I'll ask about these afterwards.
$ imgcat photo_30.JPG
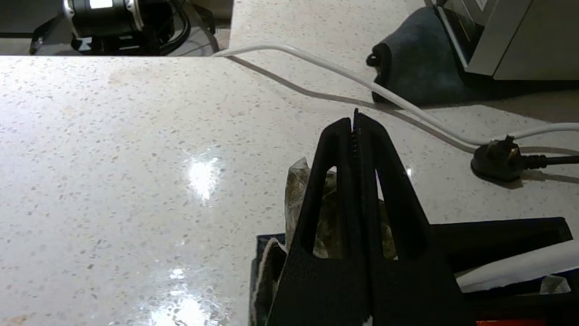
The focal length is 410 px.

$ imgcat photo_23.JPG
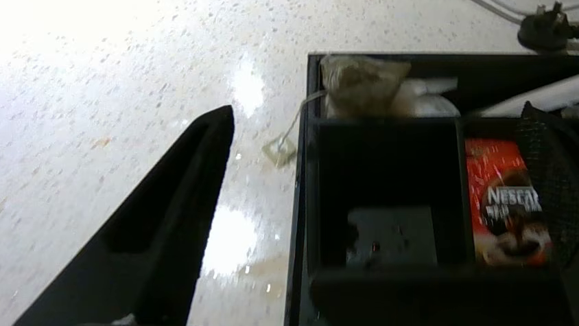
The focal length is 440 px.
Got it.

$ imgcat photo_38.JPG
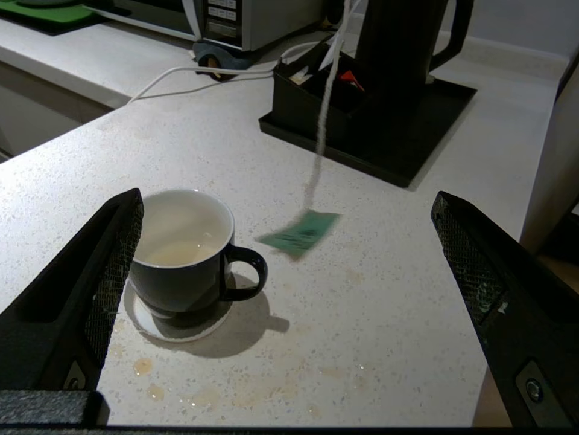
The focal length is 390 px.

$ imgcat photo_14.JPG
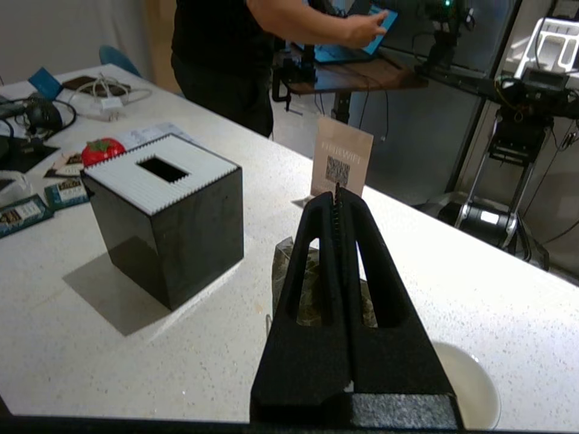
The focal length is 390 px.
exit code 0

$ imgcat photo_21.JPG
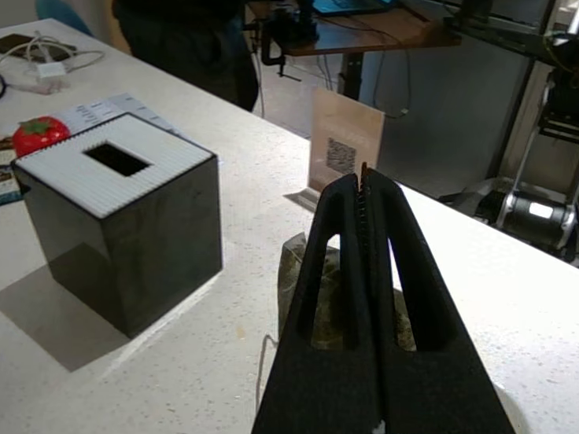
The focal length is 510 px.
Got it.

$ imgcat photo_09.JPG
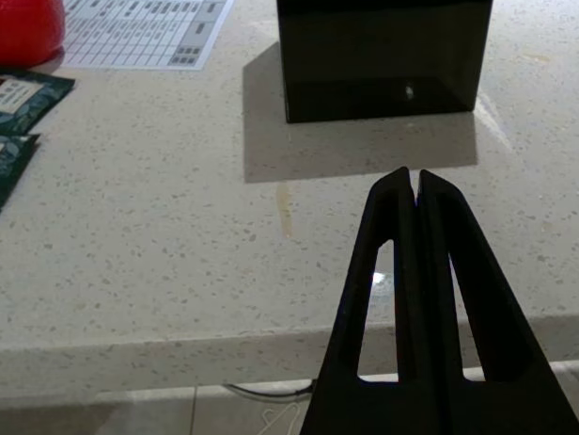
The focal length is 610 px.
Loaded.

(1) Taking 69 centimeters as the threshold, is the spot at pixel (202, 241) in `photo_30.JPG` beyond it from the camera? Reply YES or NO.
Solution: NO
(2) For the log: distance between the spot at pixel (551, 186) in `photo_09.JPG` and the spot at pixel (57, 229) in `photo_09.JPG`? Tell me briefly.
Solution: I get 29.7 centimeters.
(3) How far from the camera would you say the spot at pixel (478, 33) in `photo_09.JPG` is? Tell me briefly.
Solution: About 38.8 centimeters.
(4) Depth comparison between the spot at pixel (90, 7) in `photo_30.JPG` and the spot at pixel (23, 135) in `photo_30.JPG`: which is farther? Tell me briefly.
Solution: The spot at pixel (90, 7) in `photo_30.JPG`, by depth.
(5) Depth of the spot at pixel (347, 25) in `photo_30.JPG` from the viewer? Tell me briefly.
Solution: I'd estimate 44.6 centimeters.
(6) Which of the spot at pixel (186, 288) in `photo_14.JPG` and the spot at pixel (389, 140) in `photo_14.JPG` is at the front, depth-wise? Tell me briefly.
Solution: I'd say the spot at pixel (186, 288) in `photo_14.JPG`.
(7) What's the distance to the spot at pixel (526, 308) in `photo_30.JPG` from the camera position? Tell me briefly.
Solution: It's about 19.7 centimeters away.
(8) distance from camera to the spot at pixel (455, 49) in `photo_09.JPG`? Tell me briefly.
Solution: It's about 39.5 centimeters away.
